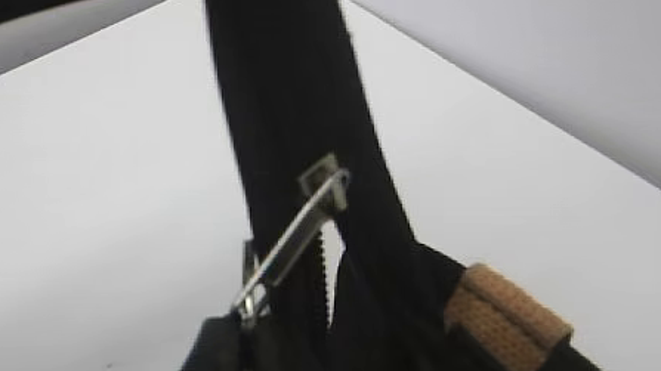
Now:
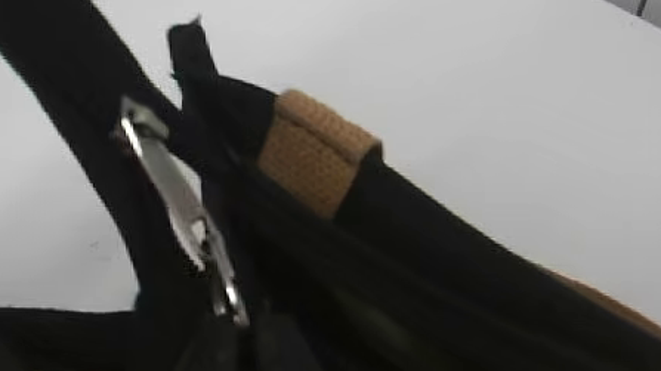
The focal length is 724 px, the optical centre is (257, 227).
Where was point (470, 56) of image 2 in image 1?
[513, 215]
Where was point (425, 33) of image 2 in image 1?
[467, 186]
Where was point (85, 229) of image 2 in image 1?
[106, 345]
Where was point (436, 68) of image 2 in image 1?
[479, 222]
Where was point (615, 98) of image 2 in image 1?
[658, 275]
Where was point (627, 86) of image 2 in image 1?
out of view
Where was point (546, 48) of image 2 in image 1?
[587, 216]
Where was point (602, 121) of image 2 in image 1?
[647, 297]
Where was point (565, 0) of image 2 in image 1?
[604, 174]
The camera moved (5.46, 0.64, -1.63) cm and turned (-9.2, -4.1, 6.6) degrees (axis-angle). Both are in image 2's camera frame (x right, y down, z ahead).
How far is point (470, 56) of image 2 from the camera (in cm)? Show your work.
Match in image 1: (513, 215)
Lens distortion: small
Without the rotation = (513, 215) rotated by (9.2, 4.1, -6.6) degrees = (568, 61)
Shift in x = 568 - 470 = 98 px
Pixels from centre = 568 - 257 = 311 px
Depth = (focal length * move right - pixels from centre * move ahead) / shift = (724 * 5.46 - 311 * (-1.63)) / 98 = (3953.04 - (-506.93)) / 98 = 4459.97 / 98 = 45.5 cm
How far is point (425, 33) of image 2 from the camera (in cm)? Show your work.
Match in image 1: (467, 186)
Lens distortion: small
Without the rotation = (467, 186) rotated by (9.2, 4.1, -6.6) degrees = (517, 37)
Shift in x = 517 - 425 = 92 px
Pixels from centre = 517 - 257 = 260 px
Depth = (focal length * move right - pixels from centre * move ahead) / shift = (724 * 5.46 - 260 * (-1.63)) / 92 = (3953.04 - (-423.8)) / 92 = 4376.84 / 92 = 47.6 cm
